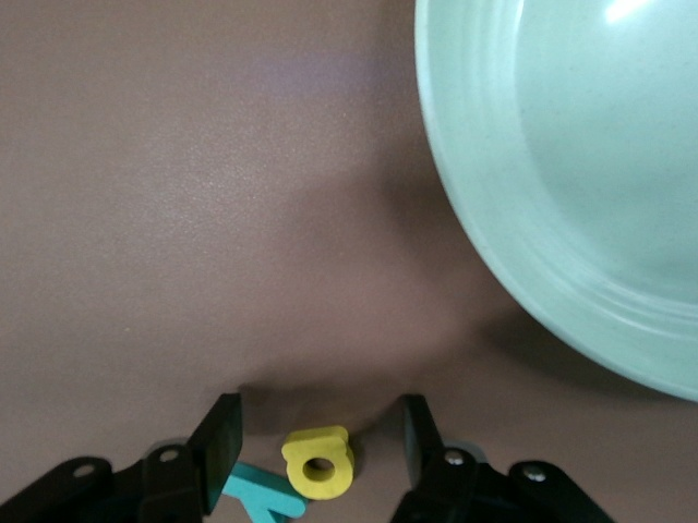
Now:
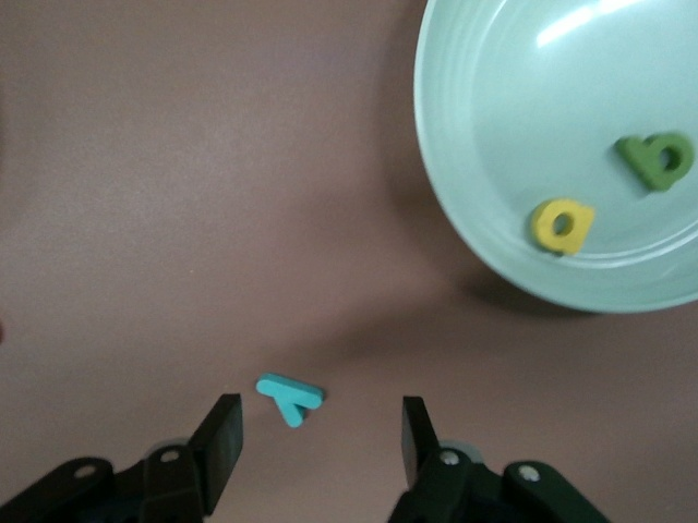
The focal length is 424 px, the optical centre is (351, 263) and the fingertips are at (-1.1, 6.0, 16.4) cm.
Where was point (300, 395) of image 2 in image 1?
[275, 497]
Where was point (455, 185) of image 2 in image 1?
[481, 181]
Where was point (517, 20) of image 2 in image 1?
out of view
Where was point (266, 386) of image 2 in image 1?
[232, 484]
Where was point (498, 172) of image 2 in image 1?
[553, 169]
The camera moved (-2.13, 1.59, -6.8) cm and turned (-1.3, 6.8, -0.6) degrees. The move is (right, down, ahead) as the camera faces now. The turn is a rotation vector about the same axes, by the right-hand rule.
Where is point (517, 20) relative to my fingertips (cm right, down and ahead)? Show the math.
Match in image 1: out of view, so can't triangulate
Depth by eye ≈ 18.5 cm
Right of the camera ≈ 7.3 cm
Down from the camera ≈ -10.8 cm
From the fingertips = (right, down, depth) - fingertips = (7.3, -10.8, 18.5) - (-1.1, 6.0, 16.4) = (8.4, -16.8, 2.1) cm
Between the fingers? no
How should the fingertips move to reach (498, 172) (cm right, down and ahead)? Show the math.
Match in image 1: (553, 169)
Lens distortion: small
Corrected for the turn = (553, 169) rotated by (1.3, -6.8, 0.6) degrees = (496, 165)
Shift in y = 165 - 172 = -7 px, too small to triangulate
Depth by eye ≈ 19.9 cm
Right of the camera = (x - centre x) × depth / focal length = (498 - 351) × 19.9 / 424 = 6.9 cm
Down from the camera = (y - centre y) × depth / focal length = (172 - 263) × 19.9 / 424 = -4.3 cm
From the fingertips = (right, down, depth) - fingertips = (6.9, -4.3, 19.9) - (-1.1, 6.0, 16.4) = (8.0, -10.3, 3.5) cm
Between the fingers? no
